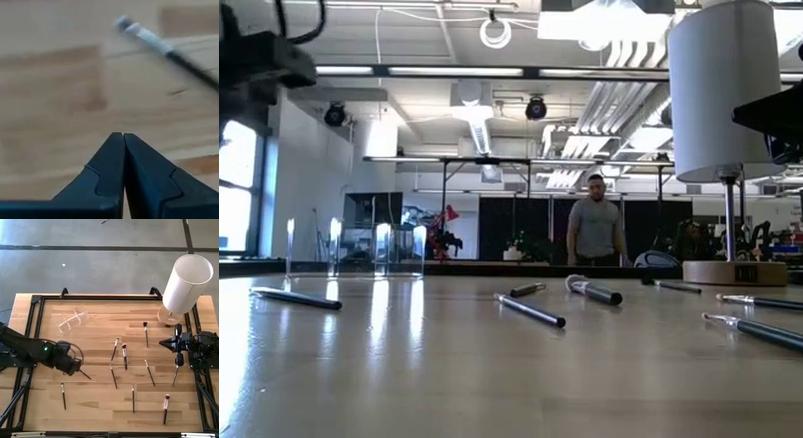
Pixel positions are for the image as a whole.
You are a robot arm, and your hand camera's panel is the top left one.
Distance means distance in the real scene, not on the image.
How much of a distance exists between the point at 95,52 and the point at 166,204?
5.00 inches

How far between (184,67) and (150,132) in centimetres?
5.0

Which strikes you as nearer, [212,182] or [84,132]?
[84,132]

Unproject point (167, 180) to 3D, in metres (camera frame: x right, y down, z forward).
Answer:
(0.015, 0.018, 0.068)

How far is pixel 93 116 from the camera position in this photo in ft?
0.597

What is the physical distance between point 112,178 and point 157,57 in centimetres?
12.3

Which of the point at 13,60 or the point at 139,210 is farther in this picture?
the point at 13,60

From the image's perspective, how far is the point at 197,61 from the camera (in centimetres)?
17.9

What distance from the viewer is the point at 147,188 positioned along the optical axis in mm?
71

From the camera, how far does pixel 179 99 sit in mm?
185

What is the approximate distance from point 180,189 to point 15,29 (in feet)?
0.458

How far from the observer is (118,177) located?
0.226 feet

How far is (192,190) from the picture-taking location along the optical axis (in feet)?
0.209

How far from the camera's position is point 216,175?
0.207 meters

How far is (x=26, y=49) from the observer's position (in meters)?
0.165

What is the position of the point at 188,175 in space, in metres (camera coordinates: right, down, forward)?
(0.021, 0.018, 0.071)

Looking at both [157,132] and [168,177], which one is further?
[157,132]
